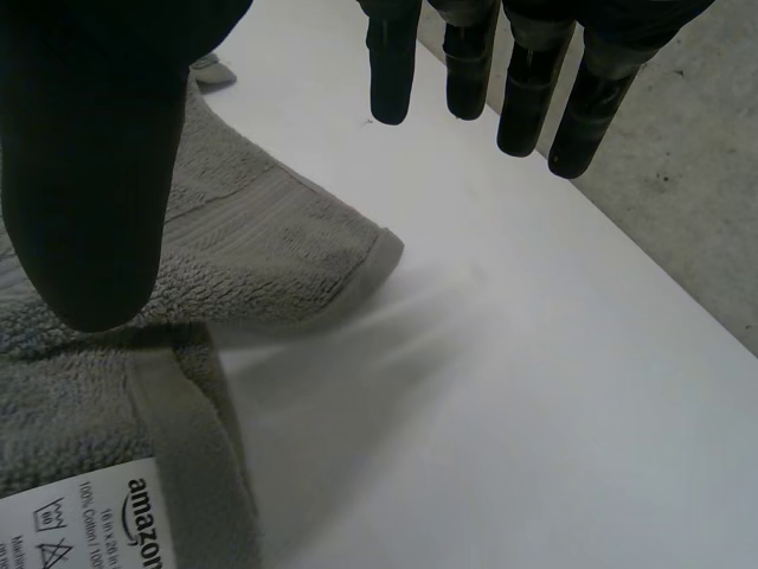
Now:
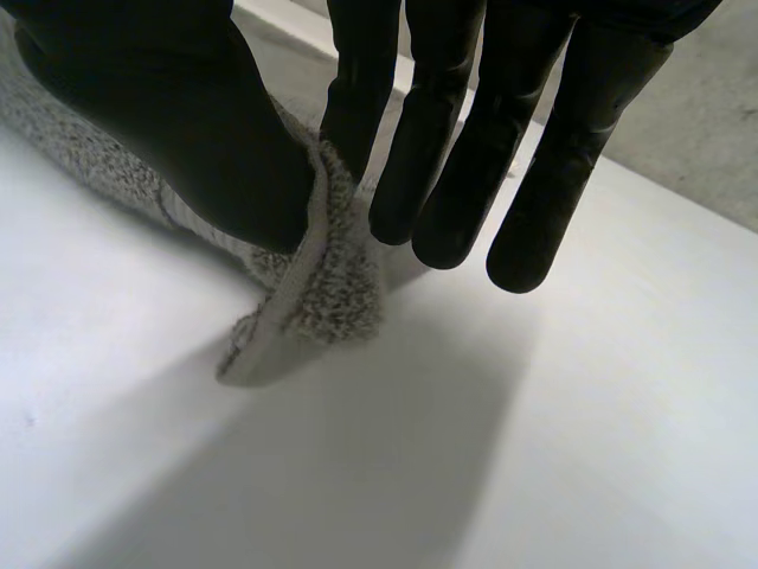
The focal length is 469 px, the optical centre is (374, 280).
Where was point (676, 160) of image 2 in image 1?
[748, 307]
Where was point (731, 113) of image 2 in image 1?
out of view
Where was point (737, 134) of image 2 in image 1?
out of view
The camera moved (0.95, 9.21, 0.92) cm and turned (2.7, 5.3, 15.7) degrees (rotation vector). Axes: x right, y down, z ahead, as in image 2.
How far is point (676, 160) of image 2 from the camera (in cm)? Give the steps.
In image 1: (748, 307)
Lens distortion: small
With the camera's turn undone = (748, 307) rotated by (-2.7, -5.3, -15.7) degrees = (679, 237)
Parallax in y = 237 − 160 = 77 px
Pixels from centre = 237 − 280 = -43 px
Depth = (focal length × move down − pixels from centre × move ahead) ÷ parallax = (469 × 9.21 − (-43) × 0.92) ÷ 77 = (4319.49 − (-39.56)) ÷ 77 = 4359.05 ÷ 77 = 56.6 cm
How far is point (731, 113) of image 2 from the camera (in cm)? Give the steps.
In image 1: out of view, so can't triangulate
Depth by eye ≈ 51.9 cm
